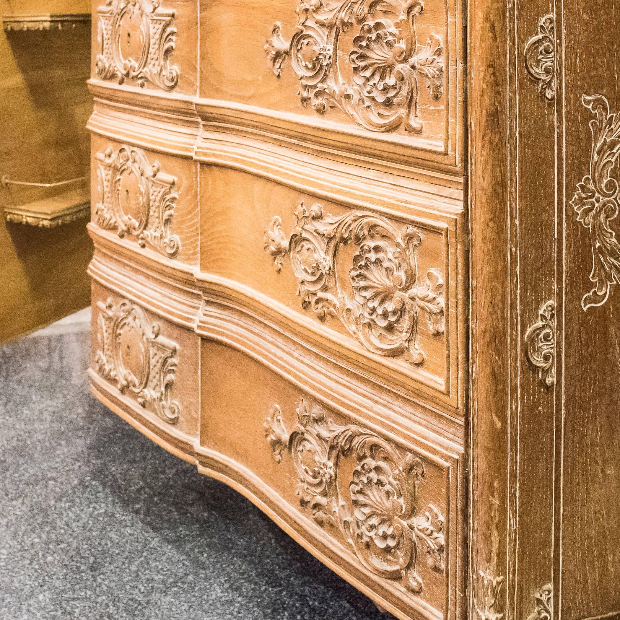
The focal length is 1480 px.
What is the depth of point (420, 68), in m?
1.733
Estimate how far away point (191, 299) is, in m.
2.323
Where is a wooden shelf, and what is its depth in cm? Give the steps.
Location: (51, 209)
Endpoints: (5, 219), (90, 202)
Apparent size = √((90 − 5)² + (219 − 202)²) = 87 px
Actual size ≈ 19.0 cm
Depth = focal length × actual size / apparent size = 1480 × 19.0 / 87 = 323.2 cm
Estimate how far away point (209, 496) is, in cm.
255.0
